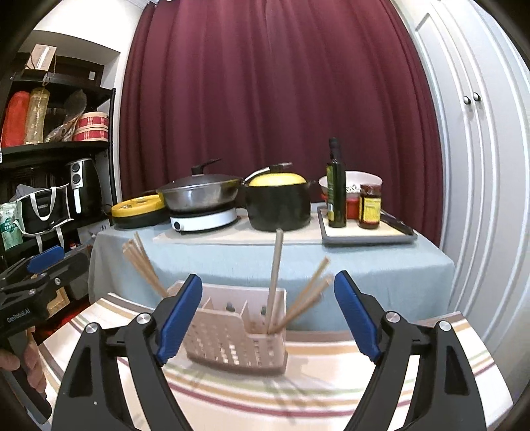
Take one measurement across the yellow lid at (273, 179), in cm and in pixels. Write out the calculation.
Real span ≈ 16.6 cm
Endpoints: (250, 181), (302, 177)
Apparent span = √((302 − 250)² + (181 − 177)²) = 52 px
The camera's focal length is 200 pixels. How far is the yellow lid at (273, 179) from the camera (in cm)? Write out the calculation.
Depth = focal length × real span / apparent span = 200 × 16.6 / 52 = 63.8 cm
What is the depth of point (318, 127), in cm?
85.5
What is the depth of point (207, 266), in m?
0.537
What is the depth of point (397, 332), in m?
0.065
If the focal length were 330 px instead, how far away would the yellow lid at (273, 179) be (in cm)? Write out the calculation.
Depth = focal length × real span / apparent span = 330 × 16.6 / 52 = 105.3 cm
